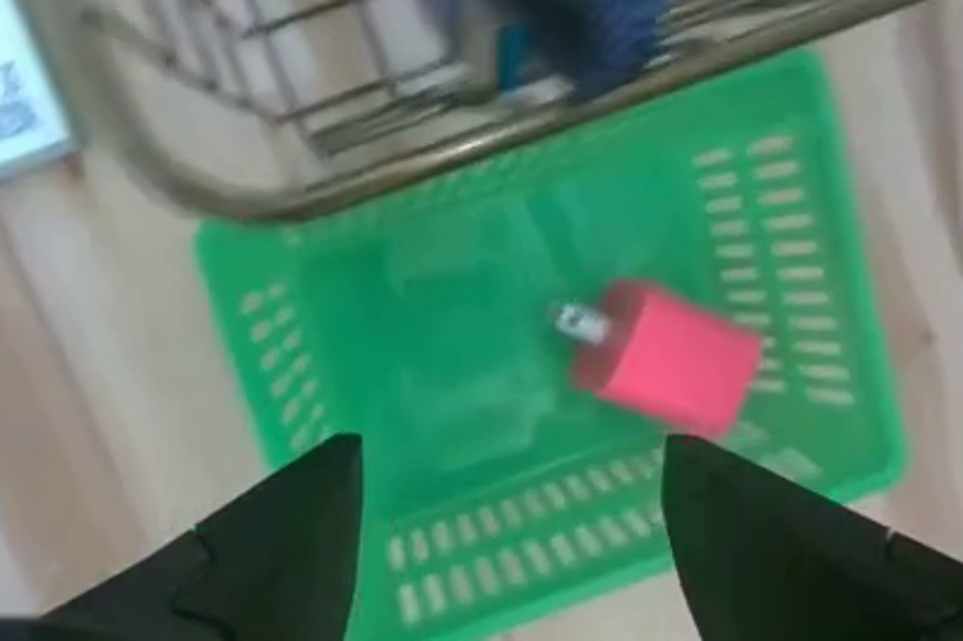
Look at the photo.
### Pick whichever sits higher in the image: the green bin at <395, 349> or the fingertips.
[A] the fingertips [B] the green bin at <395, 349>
B

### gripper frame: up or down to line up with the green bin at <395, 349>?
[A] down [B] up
A

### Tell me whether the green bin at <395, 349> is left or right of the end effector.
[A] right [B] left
B

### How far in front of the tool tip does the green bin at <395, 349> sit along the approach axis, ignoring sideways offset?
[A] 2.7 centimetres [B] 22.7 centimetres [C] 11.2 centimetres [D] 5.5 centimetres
C

